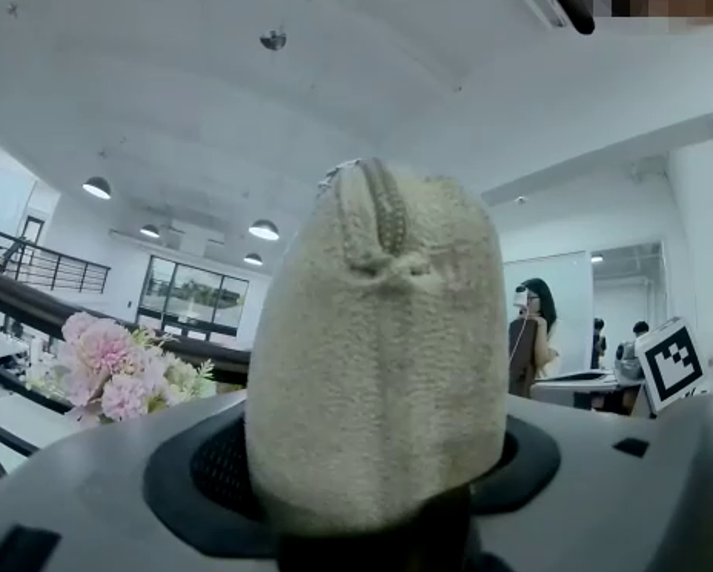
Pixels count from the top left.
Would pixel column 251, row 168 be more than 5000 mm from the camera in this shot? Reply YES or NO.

NO

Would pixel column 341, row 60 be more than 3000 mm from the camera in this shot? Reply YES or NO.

NO

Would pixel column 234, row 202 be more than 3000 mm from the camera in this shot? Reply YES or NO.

YES

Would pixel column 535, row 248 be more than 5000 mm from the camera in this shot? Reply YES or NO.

NO

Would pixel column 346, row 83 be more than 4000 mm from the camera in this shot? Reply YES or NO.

NO

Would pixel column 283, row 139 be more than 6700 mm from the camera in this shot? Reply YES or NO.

NO

